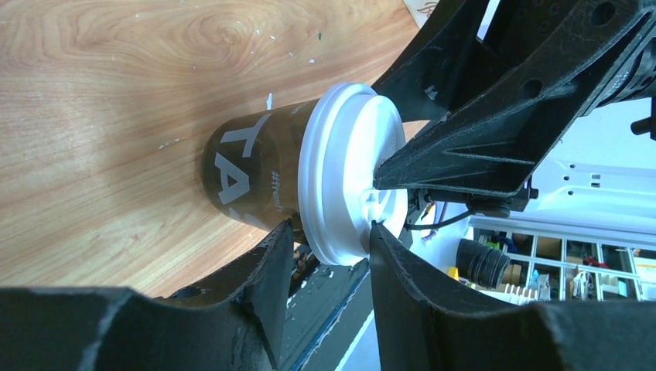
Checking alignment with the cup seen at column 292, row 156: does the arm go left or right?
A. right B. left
B.
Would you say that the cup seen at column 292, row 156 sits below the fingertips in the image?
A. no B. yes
A.
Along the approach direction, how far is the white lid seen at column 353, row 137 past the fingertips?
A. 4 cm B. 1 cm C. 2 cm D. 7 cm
C.
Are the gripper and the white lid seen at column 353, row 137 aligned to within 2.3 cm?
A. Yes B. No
B.
